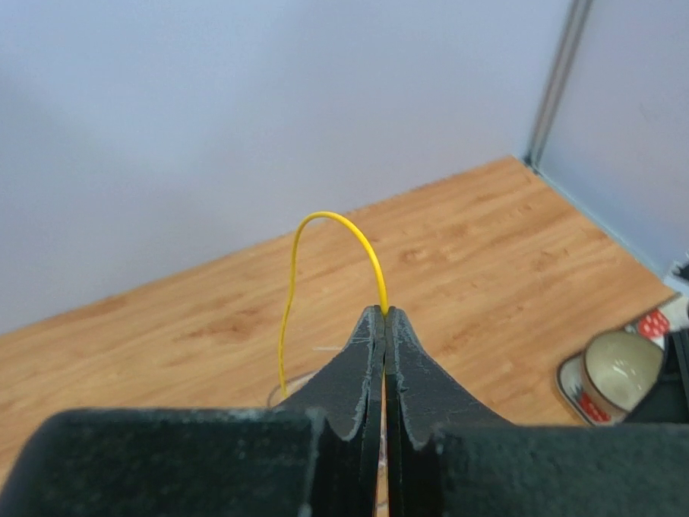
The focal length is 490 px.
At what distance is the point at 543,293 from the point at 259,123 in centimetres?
52.8

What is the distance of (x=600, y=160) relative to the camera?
0.93 meters

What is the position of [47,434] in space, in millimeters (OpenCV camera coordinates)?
(-19, 11, 34)

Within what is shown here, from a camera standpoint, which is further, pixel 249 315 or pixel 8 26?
pixel 249 315

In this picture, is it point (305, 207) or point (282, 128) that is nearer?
point (282, 128)

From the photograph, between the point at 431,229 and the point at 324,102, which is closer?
the point at 324,102

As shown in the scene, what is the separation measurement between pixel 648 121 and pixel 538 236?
0.27m

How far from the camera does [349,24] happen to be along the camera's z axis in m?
0.69

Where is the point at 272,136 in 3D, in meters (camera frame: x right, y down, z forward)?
(-0.107, -0.184, 0.755)

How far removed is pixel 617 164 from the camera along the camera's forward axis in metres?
0.89

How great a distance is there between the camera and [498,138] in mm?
1008

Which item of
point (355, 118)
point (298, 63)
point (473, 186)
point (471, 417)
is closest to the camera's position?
point (471, 417)

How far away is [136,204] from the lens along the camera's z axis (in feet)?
2.39

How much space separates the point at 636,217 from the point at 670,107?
21.5 cm

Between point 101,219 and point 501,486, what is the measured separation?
0.78 m

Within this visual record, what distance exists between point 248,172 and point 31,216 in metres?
0.29

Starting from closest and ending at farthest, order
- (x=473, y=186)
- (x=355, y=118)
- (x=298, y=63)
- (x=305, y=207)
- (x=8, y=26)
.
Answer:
(x=8, y=26) → (x=298, y=63) → (x=355, y=118) → (x=305, y=207) → (x=473, y=186)

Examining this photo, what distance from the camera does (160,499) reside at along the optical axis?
0.03m

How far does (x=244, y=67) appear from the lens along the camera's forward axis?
663 millimetres

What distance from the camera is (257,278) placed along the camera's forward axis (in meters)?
0.83

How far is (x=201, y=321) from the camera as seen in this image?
77.9 centimetres

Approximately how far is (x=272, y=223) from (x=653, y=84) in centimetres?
68.9

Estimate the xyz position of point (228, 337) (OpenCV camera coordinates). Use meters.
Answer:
(-0.173, 0.119, 0.758)
